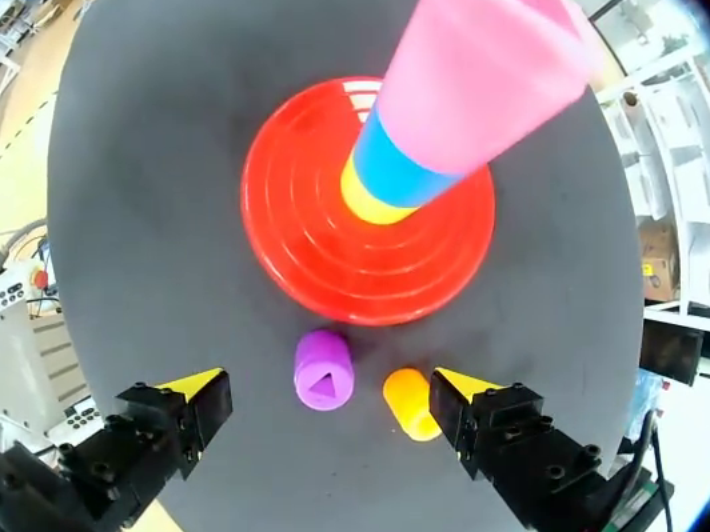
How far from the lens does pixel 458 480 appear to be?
205 mm

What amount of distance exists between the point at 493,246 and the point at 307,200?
0.14 meters

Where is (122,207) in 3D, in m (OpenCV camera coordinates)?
(-0.184, -0.049, 0.165)

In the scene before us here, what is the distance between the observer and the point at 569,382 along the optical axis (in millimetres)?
217

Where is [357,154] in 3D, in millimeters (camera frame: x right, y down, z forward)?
(1, -45, 108)

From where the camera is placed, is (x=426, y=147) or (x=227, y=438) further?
(x=227, y=438)

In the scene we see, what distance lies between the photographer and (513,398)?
2.66 inches

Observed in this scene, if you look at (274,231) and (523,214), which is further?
(523,214)

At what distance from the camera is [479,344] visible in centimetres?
20.1

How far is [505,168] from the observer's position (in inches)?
7.90

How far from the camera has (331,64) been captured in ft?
0.60

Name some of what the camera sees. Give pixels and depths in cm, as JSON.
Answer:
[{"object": "purple cylinder", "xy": [324, 366], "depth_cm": 13.3}]

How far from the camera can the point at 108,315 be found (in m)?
0.17

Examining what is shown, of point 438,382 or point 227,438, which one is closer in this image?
point 438,382

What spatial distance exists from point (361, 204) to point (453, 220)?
2.50 inches

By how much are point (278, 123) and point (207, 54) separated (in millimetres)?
123

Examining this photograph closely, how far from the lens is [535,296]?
20.7cm

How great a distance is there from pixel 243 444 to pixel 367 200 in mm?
205
